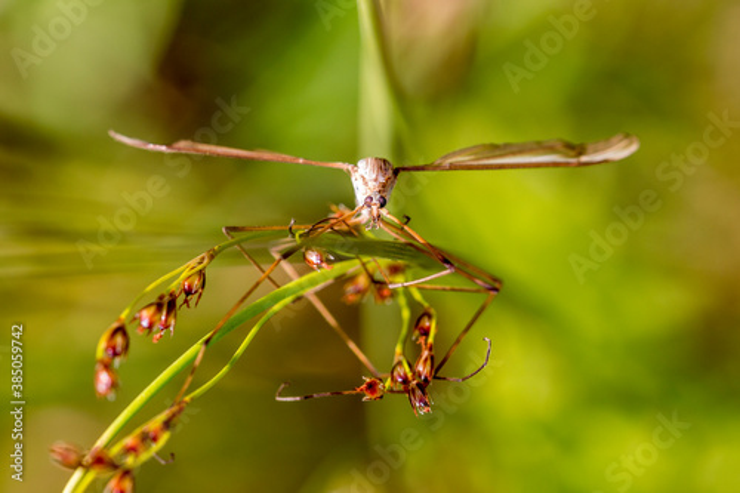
Need the closer of the crane fly at (x=384, y=175) and point (x=607, y=265) to the camera.
The crane fly at (x=384, y=175)
For this image, is the camera closer to point (x=490, y=25) or not, when compared with point (x=372, y=205)? (yes/no)
No
In this picture, how far from the camera is point (x=123, y=295)?
Approximately 9.9 cm
